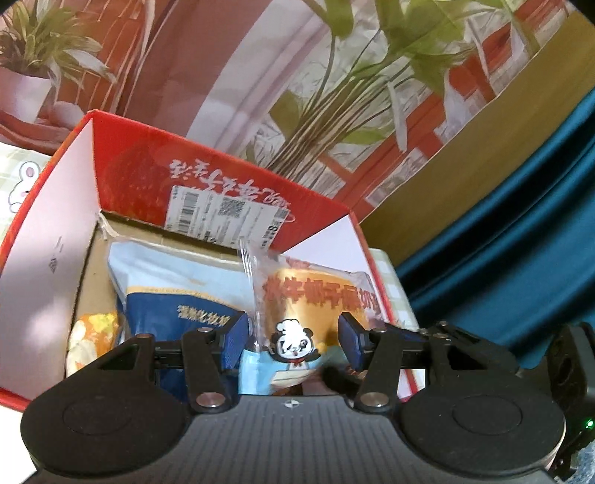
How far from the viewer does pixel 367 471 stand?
3.8 cm

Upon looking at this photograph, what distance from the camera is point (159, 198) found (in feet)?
0.801

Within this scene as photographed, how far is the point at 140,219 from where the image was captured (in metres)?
0.258

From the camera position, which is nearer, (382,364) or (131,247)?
(382,364)

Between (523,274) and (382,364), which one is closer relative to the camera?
(382,364)

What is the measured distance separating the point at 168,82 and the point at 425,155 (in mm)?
433

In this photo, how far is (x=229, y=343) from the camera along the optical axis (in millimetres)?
98

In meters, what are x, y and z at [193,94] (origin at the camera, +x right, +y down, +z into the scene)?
(-0.135, -0.209, 0.315)

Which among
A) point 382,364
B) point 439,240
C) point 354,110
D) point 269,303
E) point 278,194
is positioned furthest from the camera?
point 439,240

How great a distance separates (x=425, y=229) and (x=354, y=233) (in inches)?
16.94

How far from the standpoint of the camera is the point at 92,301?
0.191m

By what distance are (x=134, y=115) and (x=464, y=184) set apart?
65.0cm

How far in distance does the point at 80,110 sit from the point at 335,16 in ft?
1.242

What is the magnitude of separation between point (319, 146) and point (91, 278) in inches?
14.08

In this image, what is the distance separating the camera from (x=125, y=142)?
0.190m

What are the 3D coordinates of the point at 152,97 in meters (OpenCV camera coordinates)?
(-0.195, -0.209, 0.303)

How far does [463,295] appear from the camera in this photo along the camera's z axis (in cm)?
57.3

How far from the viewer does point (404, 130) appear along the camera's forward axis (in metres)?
0.397

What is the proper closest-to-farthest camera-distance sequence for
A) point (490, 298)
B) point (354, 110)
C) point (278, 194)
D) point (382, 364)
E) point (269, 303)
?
1. point (382, 364)
2. point (269, 303)
3. point (278, 194)
4. point (354, 110)
5. point (490, 298)

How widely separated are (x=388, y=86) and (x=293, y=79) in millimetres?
139

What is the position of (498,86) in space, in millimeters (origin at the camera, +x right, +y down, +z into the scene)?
(358, -285, 319)

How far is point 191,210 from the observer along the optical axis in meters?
0.265
